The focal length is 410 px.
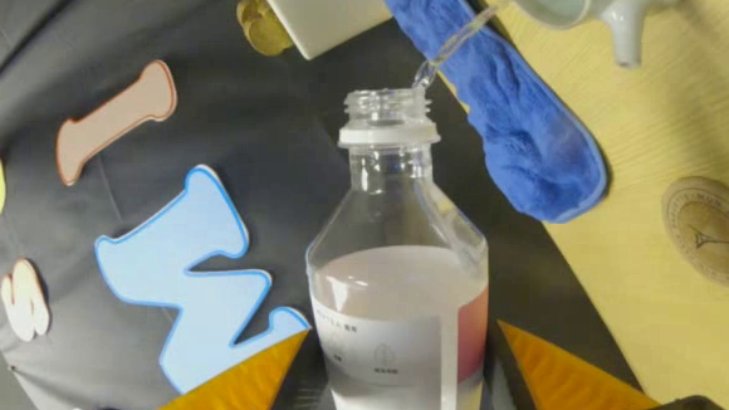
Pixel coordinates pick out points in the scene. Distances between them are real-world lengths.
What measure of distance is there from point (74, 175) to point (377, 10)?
2.196 feet

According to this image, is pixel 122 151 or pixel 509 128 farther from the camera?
pixel 122 151

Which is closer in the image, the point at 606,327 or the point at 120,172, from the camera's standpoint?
the point at 606,327

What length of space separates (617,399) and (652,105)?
21.4 cm

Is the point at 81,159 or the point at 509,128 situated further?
the point at 81,159

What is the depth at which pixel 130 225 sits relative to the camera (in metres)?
0.62

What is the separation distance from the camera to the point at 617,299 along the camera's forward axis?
0.44m

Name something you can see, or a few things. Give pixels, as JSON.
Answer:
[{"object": "clear ribbed-neck bottle", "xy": [399, 292]}]

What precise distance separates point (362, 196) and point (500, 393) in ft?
0.26

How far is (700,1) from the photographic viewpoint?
11.2cm

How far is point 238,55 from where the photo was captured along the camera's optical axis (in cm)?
62.9

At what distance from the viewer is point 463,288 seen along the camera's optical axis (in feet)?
0.36

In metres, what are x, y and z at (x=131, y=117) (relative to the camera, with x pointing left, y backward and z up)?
(0.439, -0.643, 0.170)

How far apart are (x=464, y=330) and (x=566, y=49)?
0.25m

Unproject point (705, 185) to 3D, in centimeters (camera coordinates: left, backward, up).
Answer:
(-21.7, -18.8, 0.6)

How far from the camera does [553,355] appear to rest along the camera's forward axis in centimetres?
10.7

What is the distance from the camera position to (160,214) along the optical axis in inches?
24.13

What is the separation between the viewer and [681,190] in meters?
0.22
